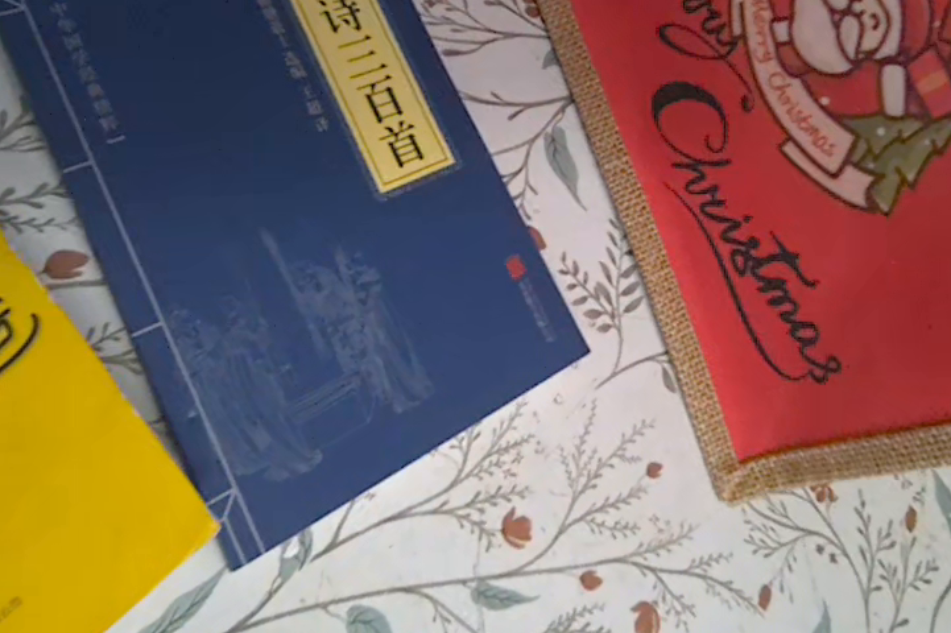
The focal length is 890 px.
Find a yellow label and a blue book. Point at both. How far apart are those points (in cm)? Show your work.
Yellow label: at (342, 16), depth ≈ 31.4 cm
Blue book: at (325, 268), depth ≈ 28.2 cm
Offset across the image ≈ 8.1 cm
Depth offset = 31.4 - 28.2 = 3.2 cm
Distance = √(offset across the image² + depth offset²) = √(8.1² + 3.2²) = 8.7 cm
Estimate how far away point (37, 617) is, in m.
0.212
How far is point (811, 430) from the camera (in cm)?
30.2
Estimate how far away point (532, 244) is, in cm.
31.7
